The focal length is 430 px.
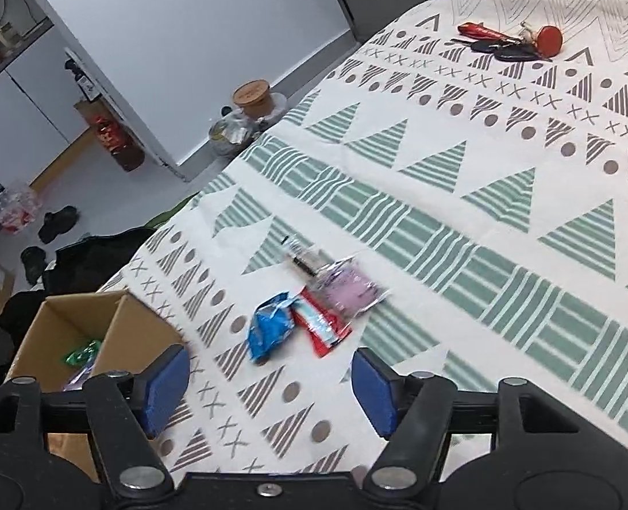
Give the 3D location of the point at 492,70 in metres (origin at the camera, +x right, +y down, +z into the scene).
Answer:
(0.218, -0.217, 0.448)

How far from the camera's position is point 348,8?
152.8 cm

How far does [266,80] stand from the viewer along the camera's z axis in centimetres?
150.9

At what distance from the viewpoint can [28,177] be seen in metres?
2.127

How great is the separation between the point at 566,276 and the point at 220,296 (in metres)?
0.310

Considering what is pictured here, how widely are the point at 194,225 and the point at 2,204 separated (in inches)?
81.56

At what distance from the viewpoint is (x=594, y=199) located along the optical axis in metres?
0.297

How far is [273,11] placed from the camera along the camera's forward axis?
1388 millimetres

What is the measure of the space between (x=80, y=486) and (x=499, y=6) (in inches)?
26.01

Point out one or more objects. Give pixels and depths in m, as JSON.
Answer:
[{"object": "red tag", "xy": [549, 42], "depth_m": 0.414}, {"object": "pink packet", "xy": [349, 289], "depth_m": 0.336}, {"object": "thin dark bar", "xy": [303, 259], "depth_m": 0.384}, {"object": "red packet", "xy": [323, 329], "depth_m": 0.335}, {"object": "blue packet", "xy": [272, 327], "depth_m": 0.336}, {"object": "patterned bedspread", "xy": [516, 229], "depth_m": 0.318}]

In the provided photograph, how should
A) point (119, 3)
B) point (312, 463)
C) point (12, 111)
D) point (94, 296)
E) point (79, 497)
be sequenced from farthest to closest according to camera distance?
point (12, 111) → point (119, 3) → point (94, 296) → point (312, 463) → point (79, 497)

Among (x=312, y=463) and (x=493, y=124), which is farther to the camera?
(x=493, y=124)

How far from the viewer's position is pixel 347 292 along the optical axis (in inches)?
13.24

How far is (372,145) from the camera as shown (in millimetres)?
460

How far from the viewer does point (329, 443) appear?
277 millimetres

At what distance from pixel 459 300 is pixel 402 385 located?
226 mm

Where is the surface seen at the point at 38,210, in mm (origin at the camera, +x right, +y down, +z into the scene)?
(-1500, -245, 1997)

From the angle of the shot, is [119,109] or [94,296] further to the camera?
[119,109]
